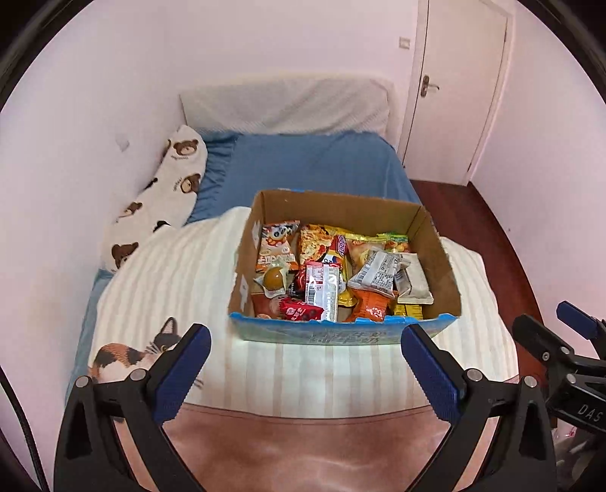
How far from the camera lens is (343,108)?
54.37 inches

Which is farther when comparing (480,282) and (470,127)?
(470,127)

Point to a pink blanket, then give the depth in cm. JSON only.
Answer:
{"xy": [303, 450], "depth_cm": 28.0}

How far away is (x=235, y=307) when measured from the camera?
0.990 ft

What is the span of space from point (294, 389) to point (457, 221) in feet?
6.541

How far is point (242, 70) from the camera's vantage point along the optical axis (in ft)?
3.844

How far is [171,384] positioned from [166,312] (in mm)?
369

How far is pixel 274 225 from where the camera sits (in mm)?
461

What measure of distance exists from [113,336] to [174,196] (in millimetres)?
935

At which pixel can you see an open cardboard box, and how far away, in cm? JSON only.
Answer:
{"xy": [440, 274], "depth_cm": 34.6}

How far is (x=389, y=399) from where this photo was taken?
313mm

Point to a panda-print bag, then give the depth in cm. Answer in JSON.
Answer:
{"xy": [278, 246], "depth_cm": 42.6}

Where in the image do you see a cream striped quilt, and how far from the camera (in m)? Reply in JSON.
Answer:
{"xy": [181, 280], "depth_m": 0.408}

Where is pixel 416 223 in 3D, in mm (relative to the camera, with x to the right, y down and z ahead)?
(236, -76, 429)

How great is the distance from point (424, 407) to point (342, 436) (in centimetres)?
15.2

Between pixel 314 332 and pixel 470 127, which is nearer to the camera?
pixel 314 332

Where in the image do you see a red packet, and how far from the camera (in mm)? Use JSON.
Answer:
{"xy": [301, 308], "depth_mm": 337}

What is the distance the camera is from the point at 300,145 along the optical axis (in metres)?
1.410

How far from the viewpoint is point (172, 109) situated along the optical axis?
121.0cm

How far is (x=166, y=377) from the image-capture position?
0.218ft

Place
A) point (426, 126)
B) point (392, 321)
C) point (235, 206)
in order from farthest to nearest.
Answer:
point (426, 126), point (235, 206), point (392, 321)

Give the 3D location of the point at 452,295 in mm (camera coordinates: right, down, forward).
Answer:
(236, 54, 306)

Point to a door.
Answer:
(458, 87)
